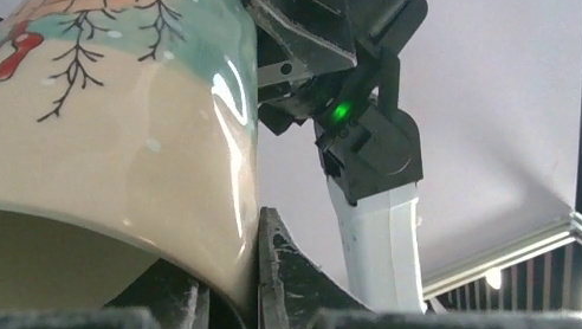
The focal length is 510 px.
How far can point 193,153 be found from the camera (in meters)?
0.105

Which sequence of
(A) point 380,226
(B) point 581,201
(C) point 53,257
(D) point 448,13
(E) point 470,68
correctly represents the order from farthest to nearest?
(B) point 581,201 → (E) point 470,68 → (D) point 448,13 → (A) point 380,226 → (C) point 53,257

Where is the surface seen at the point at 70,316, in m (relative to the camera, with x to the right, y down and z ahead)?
(-0.015, 0.010, 0.034)

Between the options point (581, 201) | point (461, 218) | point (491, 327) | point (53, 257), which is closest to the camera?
point (491, 327)

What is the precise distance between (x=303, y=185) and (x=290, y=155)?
0.055m

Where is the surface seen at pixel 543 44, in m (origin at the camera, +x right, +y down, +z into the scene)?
(0.369, -0.177, 0.774)

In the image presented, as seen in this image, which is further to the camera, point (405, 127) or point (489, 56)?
point (489, 56)

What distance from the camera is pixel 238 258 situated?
0.099 metres

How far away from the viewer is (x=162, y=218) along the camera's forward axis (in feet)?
0.296

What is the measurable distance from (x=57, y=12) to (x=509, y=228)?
3.109 feet

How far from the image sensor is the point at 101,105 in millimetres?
98

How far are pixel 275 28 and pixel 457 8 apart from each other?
0.591 meters

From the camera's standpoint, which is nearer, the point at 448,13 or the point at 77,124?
the point at 77,124

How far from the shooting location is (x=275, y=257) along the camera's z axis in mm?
101

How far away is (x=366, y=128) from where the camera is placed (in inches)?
13.37

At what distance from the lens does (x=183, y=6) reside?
0.135 m

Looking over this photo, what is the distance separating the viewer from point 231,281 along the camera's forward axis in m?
0.093

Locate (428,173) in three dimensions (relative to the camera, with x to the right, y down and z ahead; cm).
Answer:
(21.5, 1.4, 82.4)

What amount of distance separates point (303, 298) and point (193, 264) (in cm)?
2.2

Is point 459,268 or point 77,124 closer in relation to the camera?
point 77,124

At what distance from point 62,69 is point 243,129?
1.75 inches

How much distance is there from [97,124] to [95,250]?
0.069 meters

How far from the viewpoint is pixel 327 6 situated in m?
0.224
